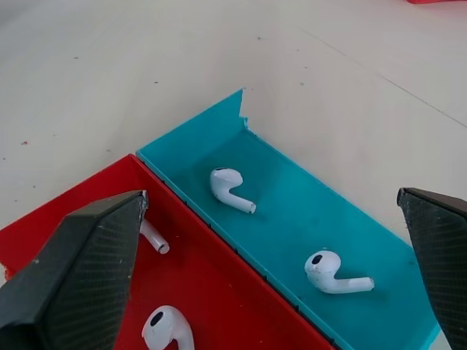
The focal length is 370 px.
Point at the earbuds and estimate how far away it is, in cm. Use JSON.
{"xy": [327, 271], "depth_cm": 16.2}
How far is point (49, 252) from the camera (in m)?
0.066
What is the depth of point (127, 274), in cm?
8.8
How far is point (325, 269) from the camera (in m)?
0.162
